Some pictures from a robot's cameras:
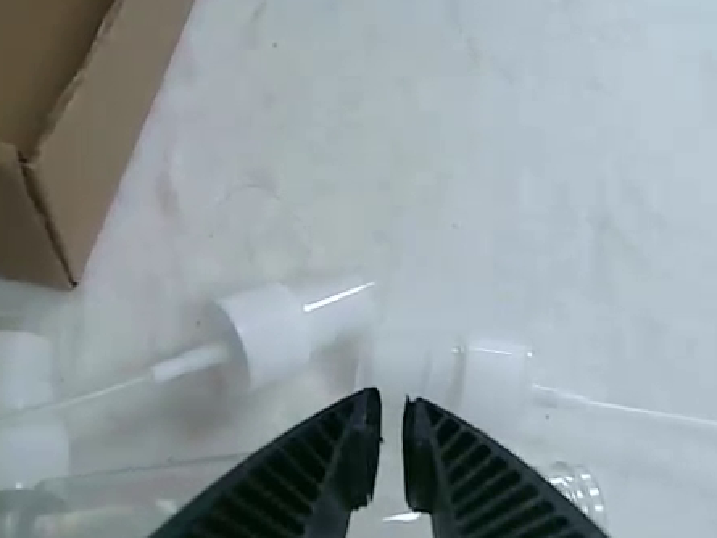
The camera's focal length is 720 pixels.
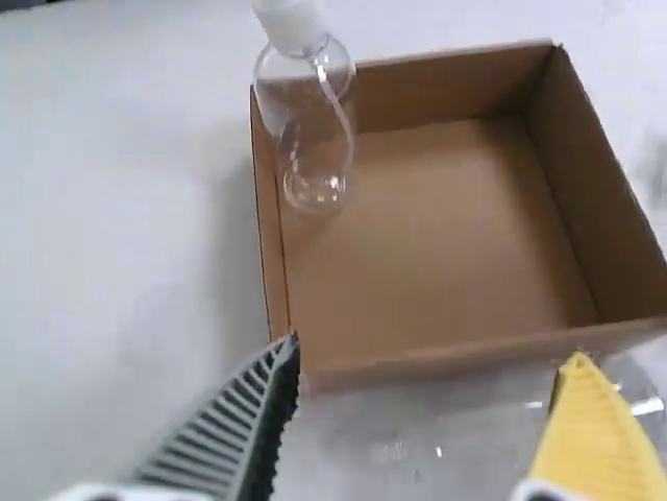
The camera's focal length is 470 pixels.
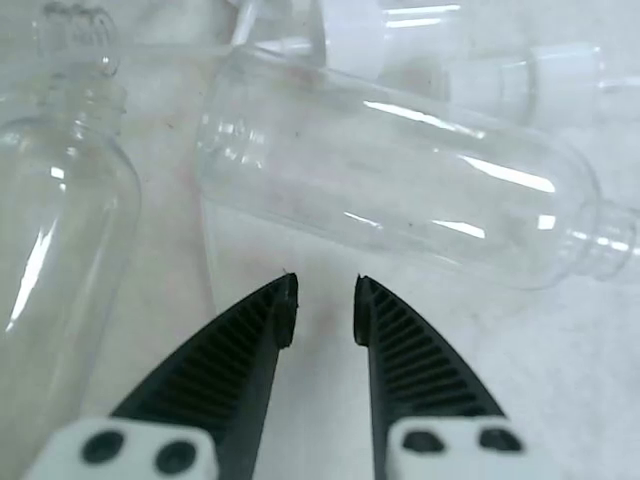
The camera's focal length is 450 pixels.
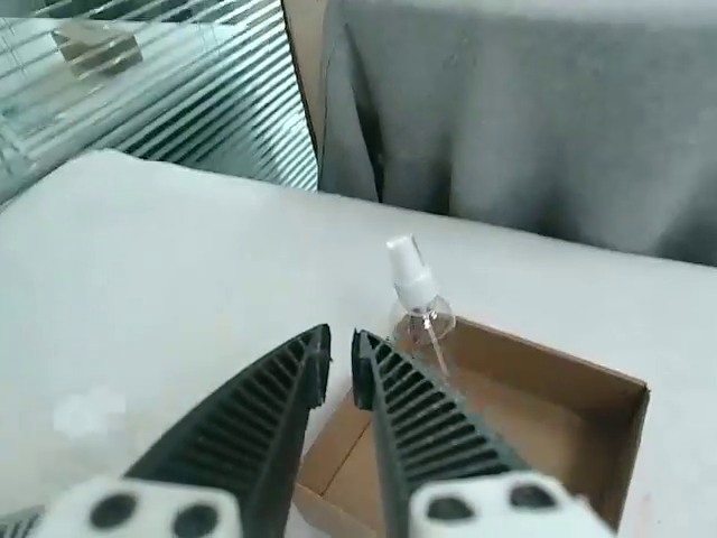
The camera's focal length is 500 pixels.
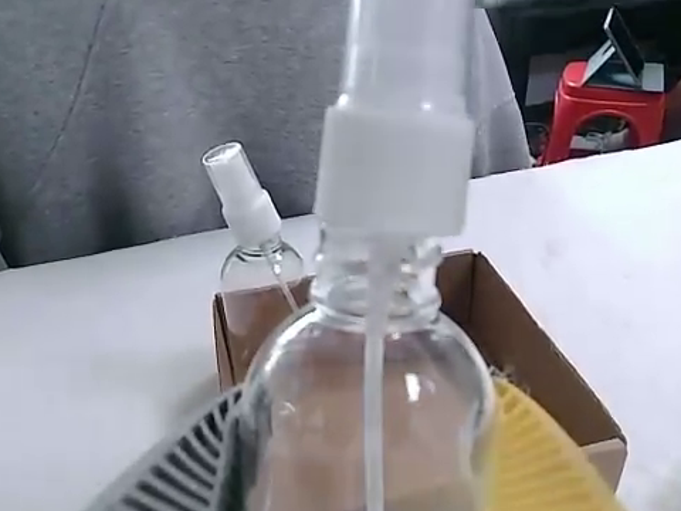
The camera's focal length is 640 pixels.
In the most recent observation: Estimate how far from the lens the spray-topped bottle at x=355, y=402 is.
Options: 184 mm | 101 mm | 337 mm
101 mm

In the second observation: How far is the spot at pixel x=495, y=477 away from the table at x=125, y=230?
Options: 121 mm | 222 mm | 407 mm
222 mm

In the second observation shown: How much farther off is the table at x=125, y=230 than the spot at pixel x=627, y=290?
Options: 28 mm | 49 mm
49 mm

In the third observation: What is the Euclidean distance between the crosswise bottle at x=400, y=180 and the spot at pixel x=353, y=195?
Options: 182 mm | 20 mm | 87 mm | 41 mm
20 mm

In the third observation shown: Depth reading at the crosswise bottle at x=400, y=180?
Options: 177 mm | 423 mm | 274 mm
177 mm

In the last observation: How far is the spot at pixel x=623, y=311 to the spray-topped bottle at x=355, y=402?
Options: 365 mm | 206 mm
365 mm

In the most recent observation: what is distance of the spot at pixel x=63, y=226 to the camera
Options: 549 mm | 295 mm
549 mm

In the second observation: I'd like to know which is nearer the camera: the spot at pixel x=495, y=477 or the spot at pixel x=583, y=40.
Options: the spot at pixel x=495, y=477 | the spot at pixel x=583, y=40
the spot at pixel x=495, y=477

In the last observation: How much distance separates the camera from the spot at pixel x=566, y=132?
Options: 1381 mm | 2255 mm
1381 mm

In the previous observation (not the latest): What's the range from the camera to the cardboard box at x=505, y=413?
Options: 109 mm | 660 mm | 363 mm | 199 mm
363 mm

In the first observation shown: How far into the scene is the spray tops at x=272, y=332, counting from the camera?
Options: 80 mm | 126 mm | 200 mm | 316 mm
200 mm

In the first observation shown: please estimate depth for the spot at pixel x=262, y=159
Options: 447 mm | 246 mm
246 mm

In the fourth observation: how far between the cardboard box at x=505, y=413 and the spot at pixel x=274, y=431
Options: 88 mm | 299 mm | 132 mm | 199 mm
299 mm

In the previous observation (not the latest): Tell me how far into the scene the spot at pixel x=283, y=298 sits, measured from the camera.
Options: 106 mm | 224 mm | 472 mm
472 mm

